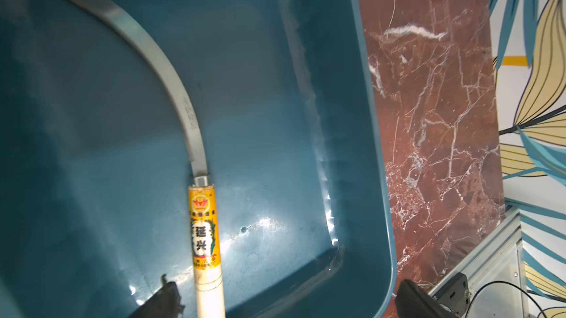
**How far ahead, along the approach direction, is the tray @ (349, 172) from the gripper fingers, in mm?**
142 mm.

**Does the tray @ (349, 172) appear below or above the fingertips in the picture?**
Above.

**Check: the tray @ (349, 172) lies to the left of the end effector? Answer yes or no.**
No.

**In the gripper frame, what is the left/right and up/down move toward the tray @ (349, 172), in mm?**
64 mm right / 24 mm down.

